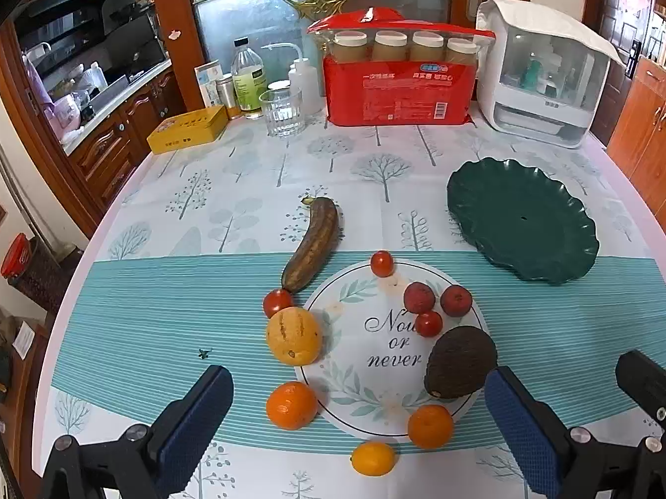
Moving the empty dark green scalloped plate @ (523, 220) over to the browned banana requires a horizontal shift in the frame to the left.
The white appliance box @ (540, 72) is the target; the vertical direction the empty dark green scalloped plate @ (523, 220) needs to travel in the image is up.
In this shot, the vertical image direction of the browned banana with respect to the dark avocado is up.
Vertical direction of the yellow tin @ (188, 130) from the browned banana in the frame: up
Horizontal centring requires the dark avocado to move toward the left.
